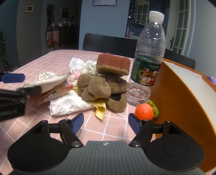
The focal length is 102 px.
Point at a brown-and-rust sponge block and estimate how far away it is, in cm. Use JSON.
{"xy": [113, 64], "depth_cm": 19.3}
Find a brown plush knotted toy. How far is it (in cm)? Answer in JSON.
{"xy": [97, 89], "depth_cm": 18.2}
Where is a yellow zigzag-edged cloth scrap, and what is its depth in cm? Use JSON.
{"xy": [100, 109], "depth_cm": 19.8}
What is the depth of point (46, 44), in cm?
229.6
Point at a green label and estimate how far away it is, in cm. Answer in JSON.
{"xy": [148, 60], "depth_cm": 17.8}
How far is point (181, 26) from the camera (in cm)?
105.7
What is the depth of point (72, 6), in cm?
260.9
